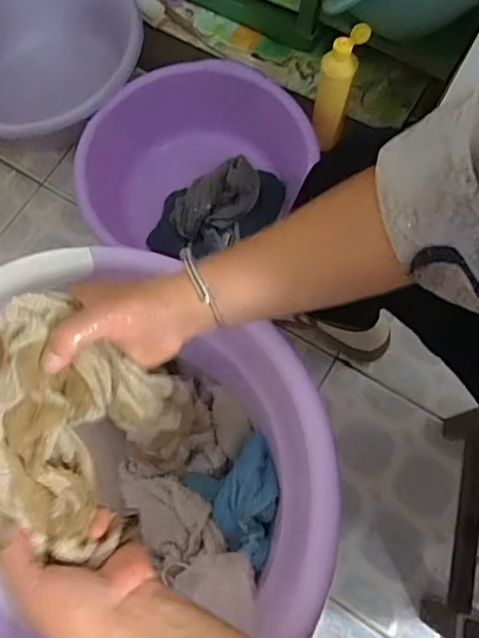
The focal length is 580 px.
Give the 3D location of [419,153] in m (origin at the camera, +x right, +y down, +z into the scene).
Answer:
(0.115, -0.108, 0.377)

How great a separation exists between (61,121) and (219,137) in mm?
255

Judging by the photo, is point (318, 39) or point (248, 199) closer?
point (248, 199)

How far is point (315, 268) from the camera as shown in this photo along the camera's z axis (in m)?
0.393

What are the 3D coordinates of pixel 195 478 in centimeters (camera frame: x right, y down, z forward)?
(-4.6, 15.8, 58.5)

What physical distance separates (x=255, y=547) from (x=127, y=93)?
26.73 inches

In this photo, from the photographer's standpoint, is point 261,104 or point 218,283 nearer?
point 218,283

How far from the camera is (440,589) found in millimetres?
821

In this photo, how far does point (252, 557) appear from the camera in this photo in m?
0.520

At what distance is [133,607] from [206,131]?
0.760 m

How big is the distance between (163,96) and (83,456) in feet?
2.133

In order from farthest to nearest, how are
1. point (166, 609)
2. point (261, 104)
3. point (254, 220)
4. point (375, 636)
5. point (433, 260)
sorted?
point (254, 220), point (261, 104), point (375, 636), point (433, 260), point (166, 609)

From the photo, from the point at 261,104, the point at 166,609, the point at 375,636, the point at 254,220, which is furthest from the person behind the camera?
the point at 254,220

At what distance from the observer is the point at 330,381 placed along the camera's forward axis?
0.898 m

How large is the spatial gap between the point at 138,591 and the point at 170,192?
0.744m

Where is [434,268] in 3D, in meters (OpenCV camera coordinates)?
(0.129, -0.035, 0.393)

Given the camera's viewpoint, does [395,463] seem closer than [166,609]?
No

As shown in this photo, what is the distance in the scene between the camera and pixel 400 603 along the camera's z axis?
808 mm

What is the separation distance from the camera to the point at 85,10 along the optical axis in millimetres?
996

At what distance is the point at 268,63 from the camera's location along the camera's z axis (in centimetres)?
104.6

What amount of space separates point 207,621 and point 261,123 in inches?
29.30

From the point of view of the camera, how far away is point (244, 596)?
495 millimetres

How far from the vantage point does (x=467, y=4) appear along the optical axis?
890 mm
